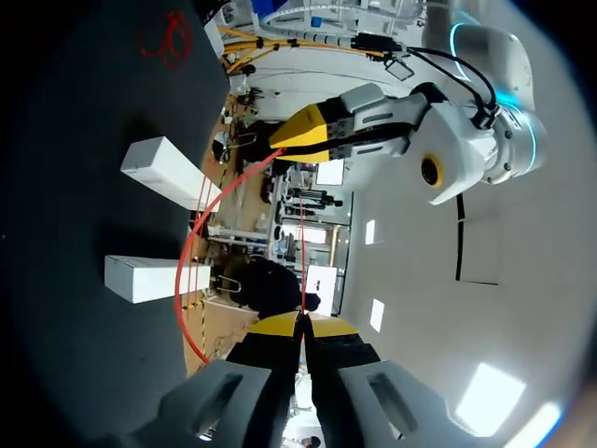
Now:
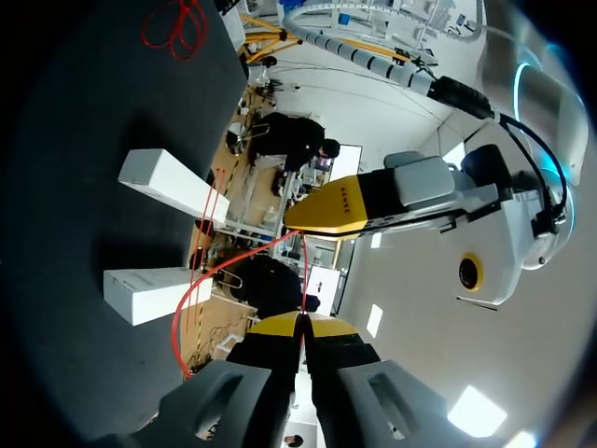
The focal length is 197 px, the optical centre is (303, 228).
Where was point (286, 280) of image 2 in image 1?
[284, 280]
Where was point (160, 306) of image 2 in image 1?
[161, 287]
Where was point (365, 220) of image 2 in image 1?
[324, 125]
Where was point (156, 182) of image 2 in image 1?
[157, 164]
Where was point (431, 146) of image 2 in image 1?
hidden
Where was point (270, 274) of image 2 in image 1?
[268, 275]
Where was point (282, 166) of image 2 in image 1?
[269, 172]
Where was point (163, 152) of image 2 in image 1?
[164, 139]
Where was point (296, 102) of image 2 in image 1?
[277, 107]
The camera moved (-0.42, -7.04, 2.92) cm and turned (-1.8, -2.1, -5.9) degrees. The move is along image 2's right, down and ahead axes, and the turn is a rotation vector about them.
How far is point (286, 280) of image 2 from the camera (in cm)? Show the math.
In image 1: (284, 280)
Lens distortion: small
With the camera's turn undone = (284, 280) rotated by (1.8, 2.1, 5.9) degrees = (287, 271)
Disparity in y = 271 − 280 = -9 px, too small to triangulate
Estimated depth ≈ 167.8 cm
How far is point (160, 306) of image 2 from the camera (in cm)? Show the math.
In image 1: (161, 287)
Lens distortion: too large to triangulate
Estimated depth ≈ 27.1 cm
